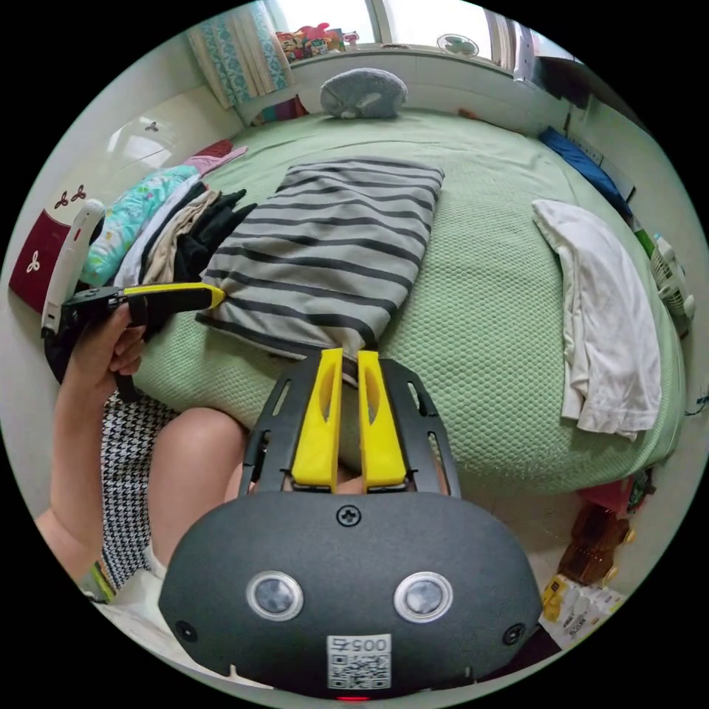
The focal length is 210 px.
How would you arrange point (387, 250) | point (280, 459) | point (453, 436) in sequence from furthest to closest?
point (387, 250), point (453, 436), point (280, 459)

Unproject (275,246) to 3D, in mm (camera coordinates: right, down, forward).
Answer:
(-98, -136, 218)

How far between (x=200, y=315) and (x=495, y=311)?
0.361 m

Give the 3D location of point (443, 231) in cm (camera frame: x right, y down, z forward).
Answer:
(11.5, -16.7, 22.8)

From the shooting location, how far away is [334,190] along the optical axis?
23.7 cm

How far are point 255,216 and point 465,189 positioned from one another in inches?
13.64

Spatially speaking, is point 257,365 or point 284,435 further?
point 257,365

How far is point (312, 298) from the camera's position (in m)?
0.201

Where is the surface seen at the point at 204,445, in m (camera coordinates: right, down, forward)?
(-0.168, 0.096, 0.177)

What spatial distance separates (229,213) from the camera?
292mm

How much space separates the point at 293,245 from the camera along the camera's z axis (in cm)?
21.7

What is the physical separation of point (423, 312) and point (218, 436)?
268 mm

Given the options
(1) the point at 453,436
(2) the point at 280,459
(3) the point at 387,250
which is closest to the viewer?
(2) the point at 280,459

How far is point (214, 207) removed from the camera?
0.929ft

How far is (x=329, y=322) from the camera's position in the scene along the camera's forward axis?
0.186 metres

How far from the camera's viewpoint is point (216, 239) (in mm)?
269

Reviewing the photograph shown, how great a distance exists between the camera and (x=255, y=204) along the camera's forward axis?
27.1 centimetres

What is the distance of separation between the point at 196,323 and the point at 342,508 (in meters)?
0.331

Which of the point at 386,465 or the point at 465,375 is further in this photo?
the point at 465,375

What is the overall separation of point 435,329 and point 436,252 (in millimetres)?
104

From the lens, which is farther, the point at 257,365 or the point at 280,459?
the point at 257,365

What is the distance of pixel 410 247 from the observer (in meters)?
0.204

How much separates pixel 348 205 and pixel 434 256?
0.415 feet
